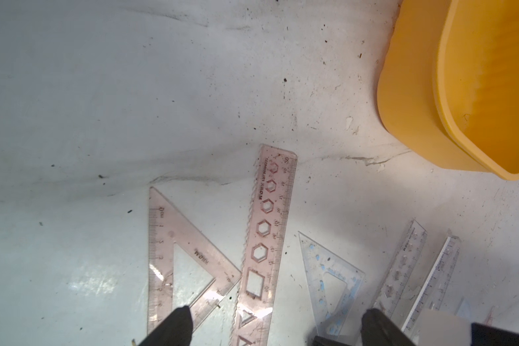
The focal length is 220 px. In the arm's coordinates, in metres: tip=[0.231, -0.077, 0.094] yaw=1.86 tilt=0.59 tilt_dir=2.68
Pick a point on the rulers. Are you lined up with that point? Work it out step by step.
Rulers: at (265, 240)
Spot straight below the gripper: (237, 261)
Gap right in the image ≈ 0.022 m
Gap up in the image ≈ 0.013 m
Image right, in the arm's axes = (cos(yaw), sin(yaw)) = (cos(1.86), sin(1.86)) = (-0.285, 0.958)
Image up, in the arm's axes = (-sin(yaw), cos(yaw)) = (-0.958, -0.285)
Move = gap right × image right + gap up × image up = 0.022 × (-0.285, 0.958) + 0.013 × (-0.958, -0.285) = (-0.019, 0.017) m
Target = tip + move = (0.231, -0.077) + (-0.019, 0.017) = (0.212, -0.060) m
Length of the move = √((-0.019)² + 0.017²) = 0.025 m
Lined up (within 0.02 m)? 0.025 ≥ 0.02, so no
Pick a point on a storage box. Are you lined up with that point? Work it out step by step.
Storage box: at (407, 102)
Spot straight below the gripper: (237, 261)
Gap right in the image ≈ 0.123 m
Gap up in the image ≈ 0.112 m
Image right, in the arm's axes = (cos(yaw), sin(yaw)) = (cos(1.86), sin(1.86)) = (-0.285, 0.958)
Image up, in the arm's axes = (-sin(yaw), cos(yaw)) = (-0.958, -0.285)
Move = gap right × image right + gap up × image up = 0.123 × (-0.285, 0.958) + 0.112 × (-0.958, -0.285) = (-0.142, 0.086) m
Target = tip + move = (0.231, -0.077) + (-0.142, 0.086) = (0.089, 0.009) m
Length of the move = √((-0.142)² + 0.086²) = 0.166 m
Lined up (within 0.02 m)? 0.166 ≥ 0.02, so no
